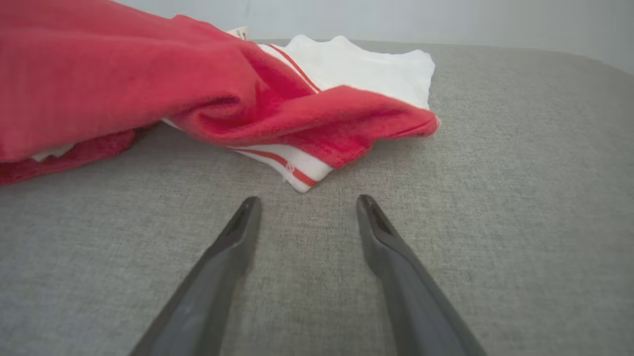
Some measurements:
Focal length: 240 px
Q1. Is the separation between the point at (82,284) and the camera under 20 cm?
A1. Yes

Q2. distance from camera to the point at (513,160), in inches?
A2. 5.0 in

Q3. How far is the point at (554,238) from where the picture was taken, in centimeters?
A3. 9.9 cm

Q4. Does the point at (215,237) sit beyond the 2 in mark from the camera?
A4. Yes

